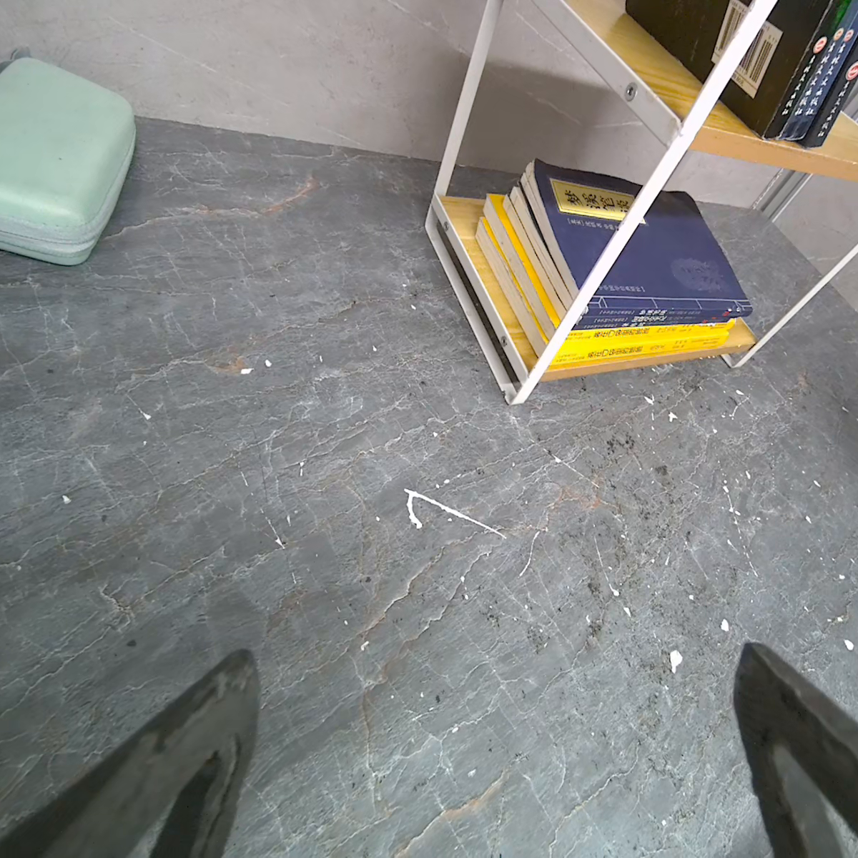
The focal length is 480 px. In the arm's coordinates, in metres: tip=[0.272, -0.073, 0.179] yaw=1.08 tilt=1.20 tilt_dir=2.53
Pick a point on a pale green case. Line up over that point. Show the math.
Pale green case: at (21, 174)
Where the gripper would land: (381, 783)
Offset right in the image ≈ -0.255 m
Offset up in the image ≈ 0.258 m
Image right, in the arm's axes = (cos(yaw), sin(yaw)) = (cos(1.08), sin(1.08)) = (0.471, 0.882)
Image up, in the arm's axes = (-sin(yaw), cos(yaw)) = (-0.882, 0.471)
Move = offset right × image right + offset up × image up = -0.255 × (0.471, 0.882) + 0.258 × (-0.882, 0.471) = (-0.348, -0.103) m
Goal = tip + move = (0.272, -0.073) + (-0.348, -0.103) = (-0.076, -0.176) m
Length of the move = √((-0.348)² + (-0.103)²) = 0.363 m
Lined up before the move (within 0.02 m)? 0.363 ≥ 0.02, so no
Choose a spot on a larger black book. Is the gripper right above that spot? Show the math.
Larger black book: at (760, 87)
Where the gripper would land: (381, 783)
Offset right in the image ≈ 0.125 m
Offset up in the image ≈ 0.255 m
Image right, in the arm's axes = (cos(yaw), sin(yaw)) = (cos(1.08), sin(1.08)) = (0.471, 0.882)
Image up, in the arm's axes = (-sin(yaw), cos(yaw)) = (-0.882, 0.471)
Move = offset right × image right + offset up × image up = 0.125 × (0.471, 0.882) + 0.255 × (-0.882, 0.471) = (-0.166, 0.230) m
Goal = tip + move = (0.272, -0.073) + (-0.166, 0.230) = (0.106, 0.157) m
Length of the move = √((-0.166)² + 0.230²) = 0.284 m
Lined up (within 0.02 m)? 0.284 ≥ 0.02, so no
